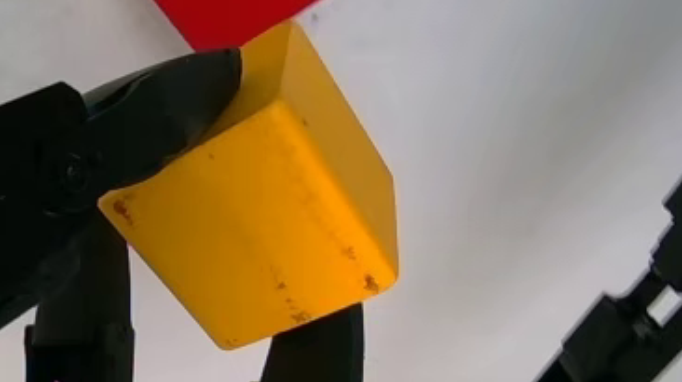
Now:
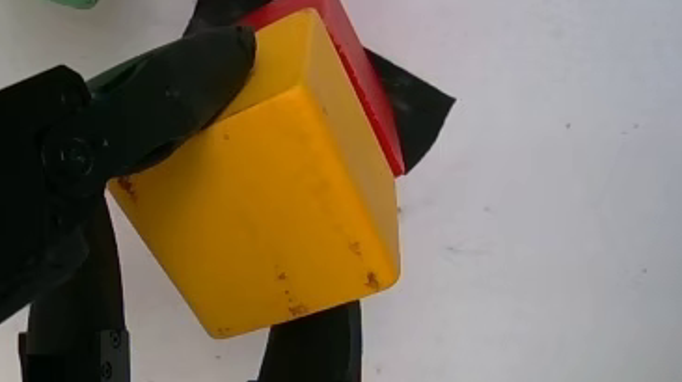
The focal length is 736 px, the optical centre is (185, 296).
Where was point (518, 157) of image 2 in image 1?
out of view
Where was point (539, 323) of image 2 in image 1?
[432, 93]
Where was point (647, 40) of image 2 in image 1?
out of view
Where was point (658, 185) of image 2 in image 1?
out of view
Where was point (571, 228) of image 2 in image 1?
[451, 9]
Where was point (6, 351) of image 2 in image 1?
out of view
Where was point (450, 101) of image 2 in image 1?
out of view
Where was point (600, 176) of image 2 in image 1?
out of view
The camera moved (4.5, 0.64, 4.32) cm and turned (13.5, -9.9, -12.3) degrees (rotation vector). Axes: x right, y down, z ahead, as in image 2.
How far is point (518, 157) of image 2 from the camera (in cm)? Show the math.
Match in image 1: out of view, so can't triangulate
Depth by eye ≈ 23.3 cm
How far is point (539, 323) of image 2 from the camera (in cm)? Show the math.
Match in image 1: (432, 93)
Lens distortion: small
Without the rotation = (432, 93) rotated by (-13.5, 9.9, 12.3) degrees = (595, 335)
Parallax in x = 595 - 539 = 56 px
Pixels from centre = 595 - 185 = 410 px
Depth = (focal length · move right - pixels from centre · move ahead) / parallax = (736 · 4.5 - 410 · 4.32) / 56 = (3312 - 1771.2) / 56 = 1540.8 / 56 = 27.5 cm
